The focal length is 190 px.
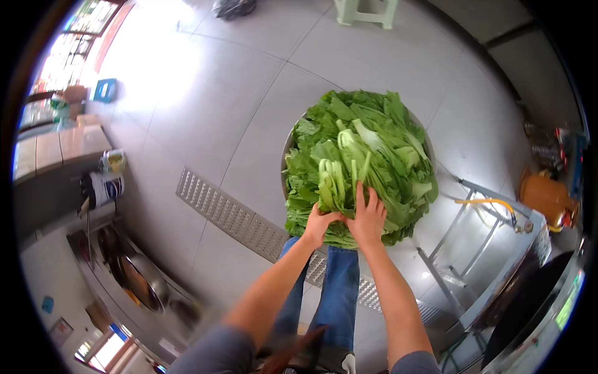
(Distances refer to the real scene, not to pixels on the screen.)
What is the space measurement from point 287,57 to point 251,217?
92.0 cm

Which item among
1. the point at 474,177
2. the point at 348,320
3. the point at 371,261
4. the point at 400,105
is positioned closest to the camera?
the point at 371,261

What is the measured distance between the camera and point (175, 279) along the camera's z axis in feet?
4.110

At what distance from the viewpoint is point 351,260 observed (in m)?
0.831

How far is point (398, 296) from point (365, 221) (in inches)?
7.53

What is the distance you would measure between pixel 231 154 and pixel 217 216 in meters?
0.397

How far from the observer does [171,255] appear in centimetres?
122.2

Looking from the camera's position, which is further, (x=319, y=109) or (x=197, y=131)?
(x=197, y=131)

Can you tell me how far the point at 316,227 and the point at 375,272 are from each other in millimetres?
174

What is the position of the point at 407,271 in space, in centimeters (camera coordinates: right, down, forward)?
(72.8, 55.7, 112.0)

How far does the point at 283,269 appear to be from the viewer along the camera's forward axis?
36.7 cm

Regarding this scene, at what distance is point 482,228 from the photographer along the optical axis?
3.121 feet

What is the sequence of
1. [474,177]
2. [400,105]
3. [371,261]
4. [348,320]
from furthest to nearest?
[474,177] > [400,105] > [348,320] > [371,261]

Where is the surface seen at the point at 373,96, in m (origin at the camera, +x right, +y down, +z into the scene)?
(0.262, -0.368, 0.630)

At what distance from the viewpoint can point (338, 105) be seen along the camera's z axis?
580 millimetres

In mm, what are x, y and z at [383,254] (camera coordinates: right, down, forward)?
(181, 140, 392)

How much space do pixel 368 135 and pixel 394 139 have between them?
4.41 inches

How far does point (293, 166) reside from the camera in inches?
22.16

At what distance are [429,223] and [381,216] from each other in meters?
0.781

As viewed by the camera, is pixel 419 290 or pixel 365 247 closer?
pixel 365 247

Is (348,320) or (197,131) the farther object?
(197,131)

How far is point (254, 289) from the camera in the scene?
0.293 m

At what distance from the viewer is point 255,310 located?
0.266 meters
